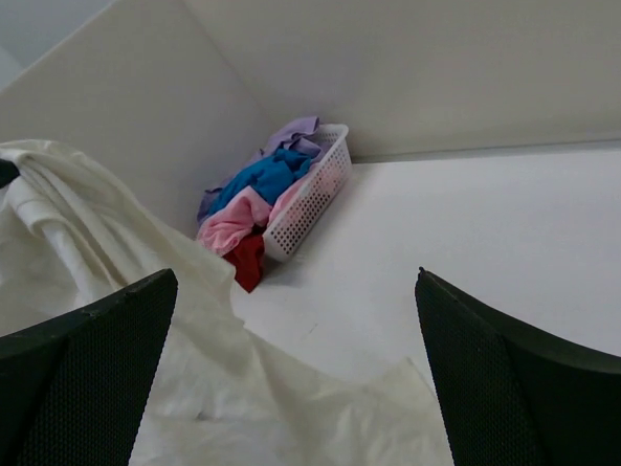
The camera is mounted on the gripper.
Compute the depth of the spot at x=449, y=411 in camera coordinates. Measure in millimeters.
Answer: 114
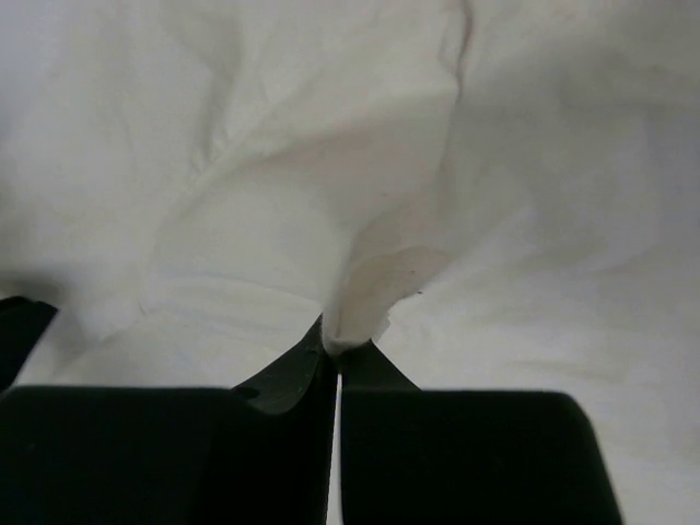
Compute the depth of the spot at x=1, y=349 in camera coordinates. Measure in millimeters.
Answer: 256
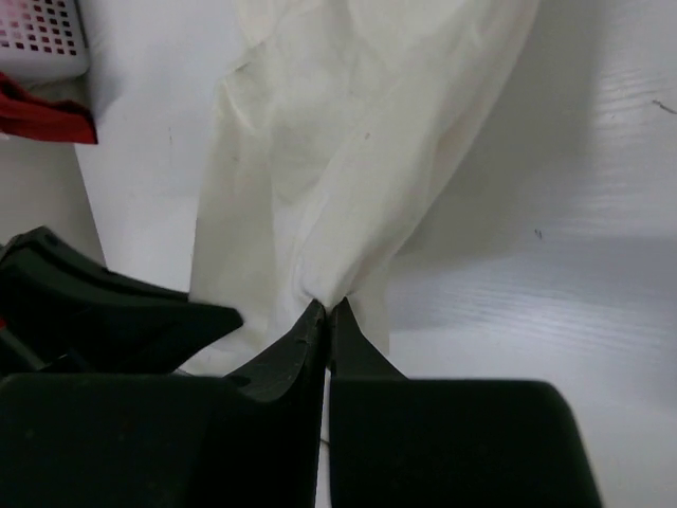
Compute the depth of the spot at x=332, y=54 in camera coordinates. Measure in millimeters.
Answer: 255
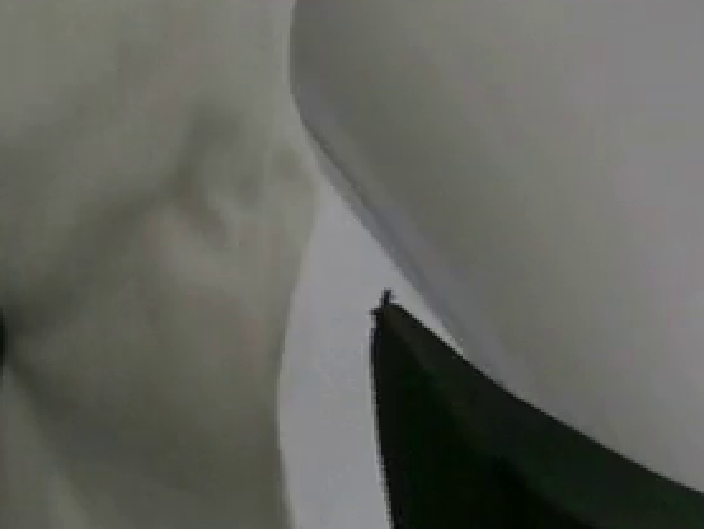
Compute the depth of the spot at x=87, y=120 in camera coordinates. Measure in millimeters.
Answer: 128
